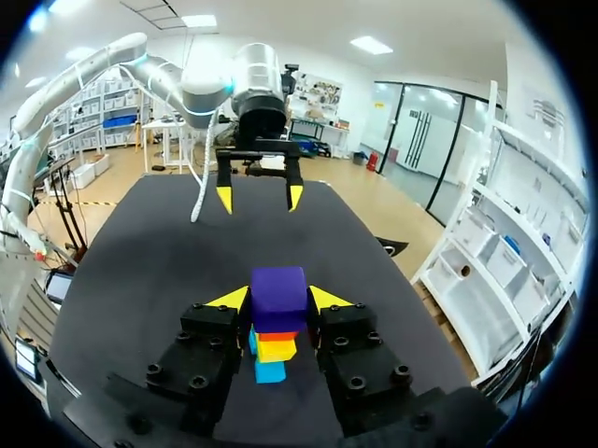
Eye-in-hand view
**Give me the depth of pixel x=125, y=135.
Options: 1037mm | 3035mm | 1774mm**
3035mm

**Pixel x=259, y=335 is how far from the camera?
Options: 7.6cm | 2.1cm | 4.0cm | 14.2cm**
14.2cm

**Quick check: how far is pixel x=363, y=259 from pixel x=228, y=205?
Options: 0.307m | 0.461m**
0.307m

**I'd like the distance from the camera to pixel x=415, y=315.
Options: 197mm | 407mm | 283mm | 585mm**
283mm

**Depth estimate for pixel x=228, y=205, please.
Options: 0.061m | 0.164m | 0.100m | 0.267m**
0.267m

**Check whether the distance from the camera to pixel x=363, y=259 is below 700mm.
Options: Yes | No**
Yes

